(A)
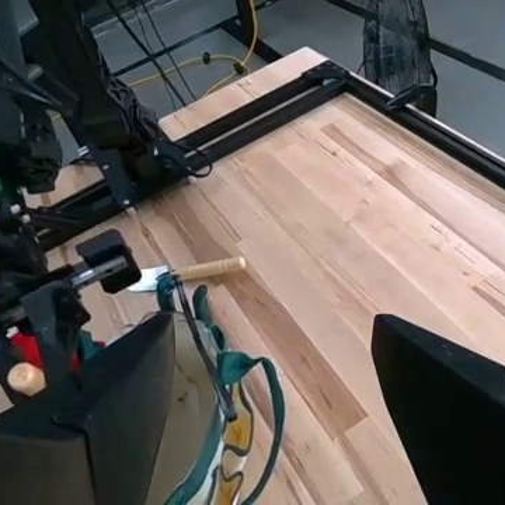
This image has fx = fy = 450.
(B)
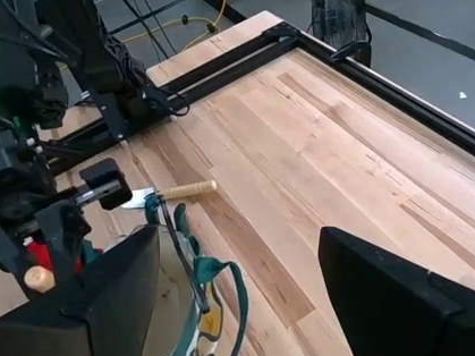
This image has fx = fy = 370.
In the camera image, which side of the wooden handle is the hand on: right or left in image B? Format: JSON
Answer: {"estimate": "right"}
